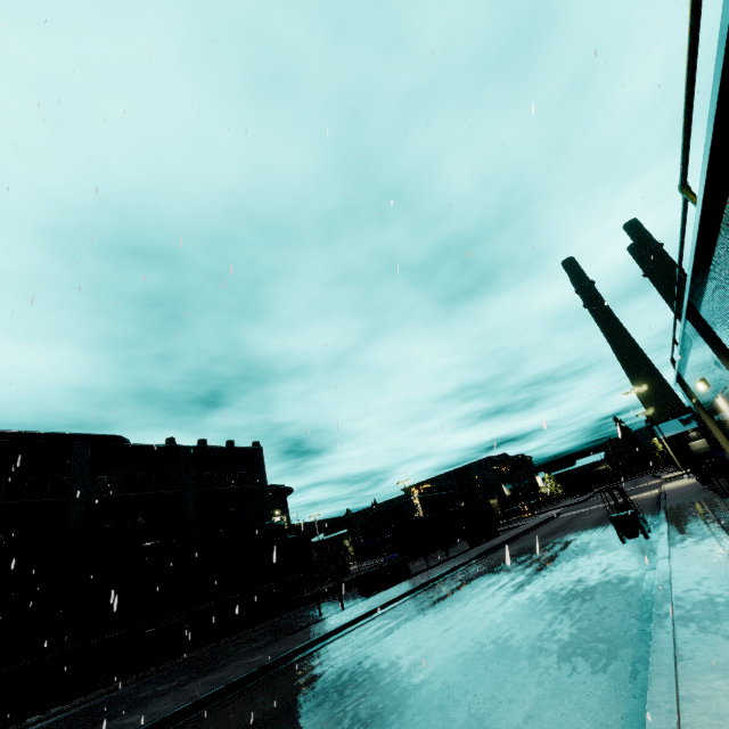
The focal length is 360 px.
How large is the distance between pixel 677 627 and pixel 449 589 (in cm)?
1301

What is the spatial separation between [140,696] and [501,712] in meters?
16.5

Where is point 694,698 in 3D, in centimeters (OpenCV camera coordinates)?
(387, 393, 428)

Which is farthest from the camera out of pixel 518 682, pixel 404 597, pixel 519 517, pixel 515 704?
pixel 519 517

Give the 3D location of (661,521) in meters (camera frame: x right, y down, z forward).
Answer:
(13.89, 7.33, 17.06)

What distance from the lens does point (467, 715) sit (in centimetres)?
592

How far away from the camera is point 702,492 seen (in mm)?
23391

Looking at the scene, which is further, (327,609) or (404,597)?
(327,609)

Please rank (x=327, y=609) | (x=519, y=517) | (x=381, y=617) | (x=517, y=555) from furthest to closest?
(x=519, y=517), (x=327, y=609), (x=517, y=555), (x=381, y=617)

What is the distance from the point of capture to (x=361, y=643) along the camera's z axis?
12.4 m

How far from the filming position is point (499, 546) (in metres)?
29.0

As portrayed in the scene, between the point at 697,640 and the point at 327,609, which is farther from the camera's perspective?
the point at 327,609

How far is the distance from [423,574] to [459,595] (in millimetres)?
9158

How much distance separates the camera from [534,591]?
12406 mm

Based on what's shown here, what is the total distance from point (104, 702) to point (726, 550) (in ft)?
73.7

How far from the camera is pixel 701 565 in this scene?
9.03 metres

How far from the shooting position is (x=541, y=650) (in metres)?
7.55

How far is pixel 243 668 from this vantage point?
12570 mm

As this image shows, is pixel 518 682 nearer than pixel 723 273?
No

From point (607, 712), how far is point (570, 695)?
777mm

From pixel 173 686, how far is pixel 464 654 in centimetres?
1391

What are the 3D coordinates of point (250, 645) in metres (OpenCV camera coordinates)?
(-5.96, 14.62, 18.98)

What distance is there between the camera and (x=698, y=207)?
416cm
